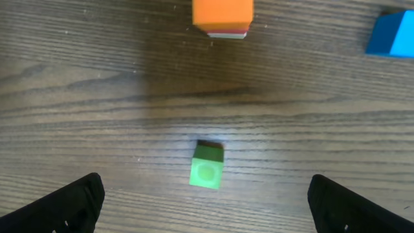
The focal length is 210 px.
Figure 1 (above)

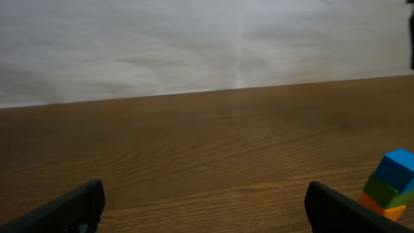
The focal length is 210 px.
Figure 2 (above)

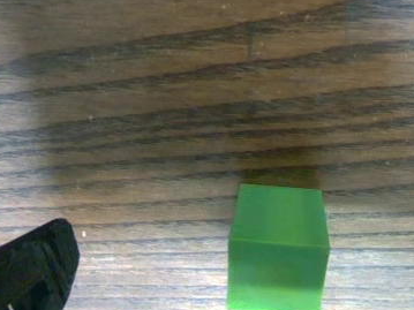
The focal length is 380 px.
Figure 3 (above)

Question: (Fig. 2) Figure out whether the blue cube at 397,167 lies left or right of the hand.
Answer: right

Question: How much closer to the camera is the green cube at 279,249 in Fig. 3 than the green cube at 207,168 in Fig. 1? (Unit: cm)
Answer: 7.7

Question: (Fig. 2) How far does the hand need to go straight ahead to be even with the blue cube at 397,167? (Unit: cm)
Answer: 10.4

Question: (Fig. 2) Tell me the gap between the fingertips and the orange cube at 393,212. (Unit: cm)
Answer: 24.8

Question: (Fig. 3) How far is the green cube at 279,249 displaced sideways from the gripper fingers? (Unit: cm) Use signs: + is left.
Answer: -0.5

